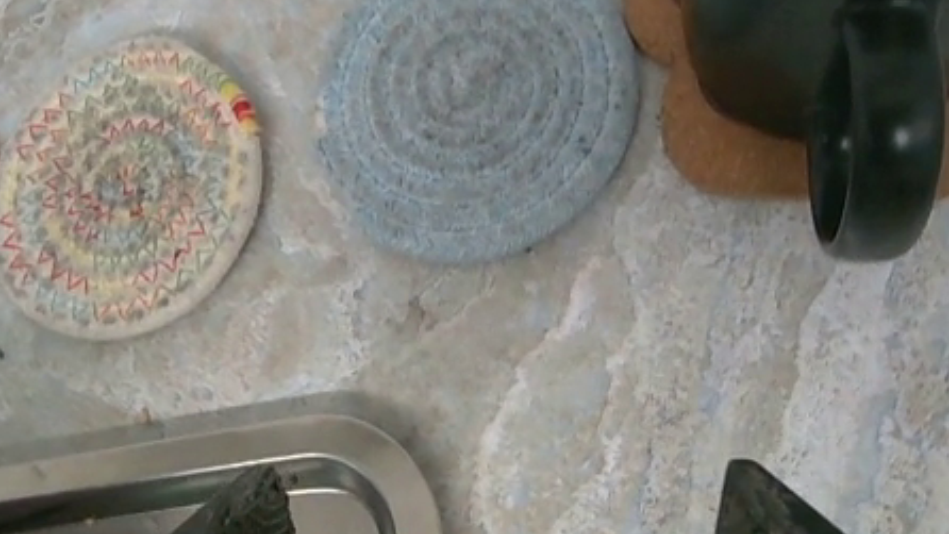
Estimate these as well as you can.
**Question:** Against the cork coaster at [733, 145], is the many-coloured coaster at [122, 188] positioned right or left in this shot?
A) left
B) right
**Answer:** A)

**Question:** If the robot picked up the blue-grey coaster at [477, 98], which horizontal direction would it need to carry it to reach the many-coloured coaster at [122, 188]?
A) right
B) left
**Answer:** B)

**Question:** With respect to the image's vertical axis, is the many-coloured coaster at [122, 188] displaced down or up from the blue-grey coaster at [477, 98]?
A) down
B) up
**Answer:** A)

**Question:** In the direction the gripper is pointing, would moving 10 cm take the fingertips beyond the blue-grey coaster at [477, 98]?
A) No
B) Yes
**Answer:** A)

